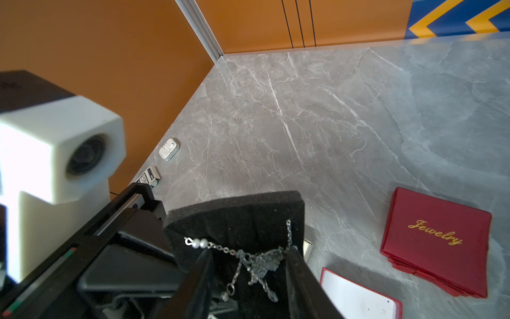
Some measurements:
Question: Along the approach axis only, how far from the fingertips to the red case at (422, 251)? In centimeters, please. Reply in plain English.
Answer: The axial distance from the jaws to the red case at (422, 251) is 7.9 cm.

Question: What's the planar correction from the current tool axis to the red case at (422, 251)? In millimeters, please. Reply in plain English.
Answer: The sideways and vertical offset from the gripper's axis to the red case at (422, 251) is 201 mm right and 98 mm down.

